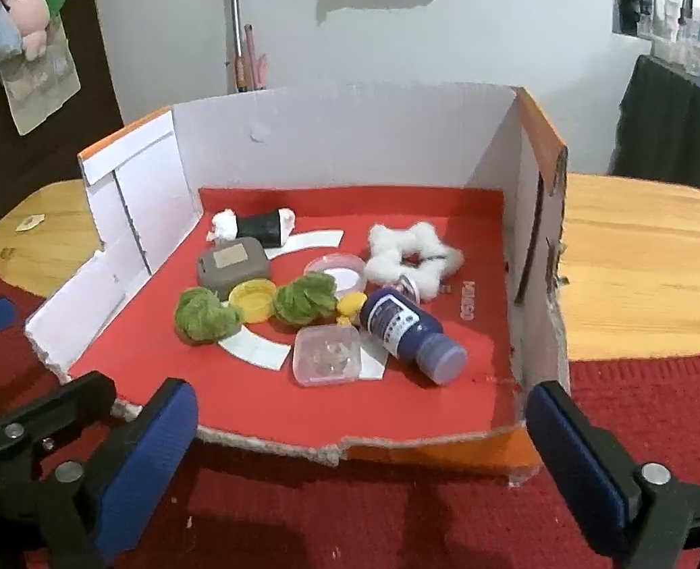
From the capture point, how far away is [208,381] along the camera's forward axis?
21.3 cm

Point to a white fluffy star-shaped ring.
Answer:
[414,255]

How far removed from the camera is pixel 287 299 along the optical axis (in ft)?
0.739

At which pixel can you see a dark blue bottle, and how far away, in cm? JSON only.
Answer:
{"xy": [407, 327], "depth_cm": 19.3}

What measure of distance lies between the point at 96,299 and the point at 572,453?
0.931 ft

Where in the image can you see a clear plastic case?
(327, 354)

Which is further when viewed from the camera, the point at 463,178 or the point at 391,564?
the point at 463,178

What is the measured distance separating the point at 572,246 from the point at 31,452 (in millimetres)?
337

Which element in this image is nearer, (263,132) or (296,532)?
(296,532)

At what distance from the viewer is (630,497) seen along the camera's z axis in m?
0.057

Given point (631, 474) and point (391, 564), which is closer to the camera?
point (631, 474)

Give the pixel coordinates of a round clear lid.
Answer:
(334, 272)

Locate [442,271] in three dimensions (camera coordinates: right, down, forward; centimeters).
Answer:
(5.7, -0.8, 25.2)

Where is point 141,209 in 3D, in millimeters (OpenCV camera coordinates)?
(-161, -56, 289)

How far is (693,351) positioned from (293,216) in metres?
0.300

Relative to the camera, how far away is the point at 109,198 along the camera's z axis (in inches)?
10.09

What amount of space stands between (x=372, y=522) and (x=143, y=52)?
160.7 centimetres

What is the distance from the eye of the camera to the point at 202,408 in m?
0.199

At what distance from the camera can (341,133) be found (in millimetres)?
295

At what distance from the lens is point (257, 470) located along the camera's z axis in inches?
6.91

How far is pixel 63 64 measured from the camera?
3.333 feet
